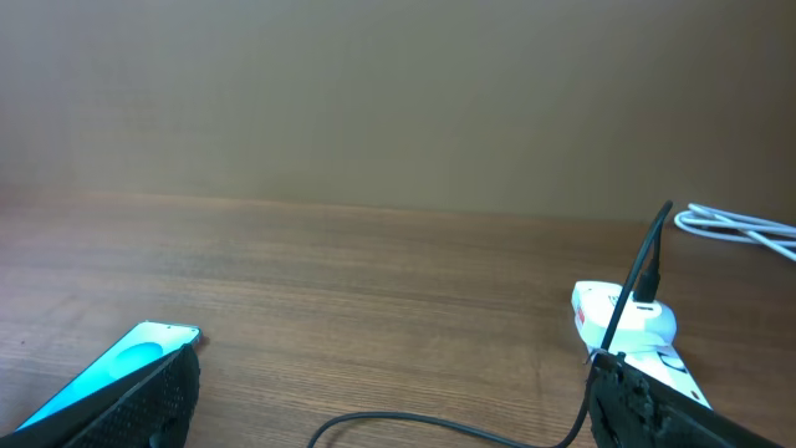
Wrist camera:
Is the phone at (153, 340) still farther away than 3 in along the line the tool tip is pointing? yes
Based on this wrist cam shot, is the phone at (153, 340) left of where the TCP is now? yes
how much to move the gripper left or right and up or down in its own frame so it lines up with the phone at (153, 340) 8.5 in to the left, then 6.8 in down
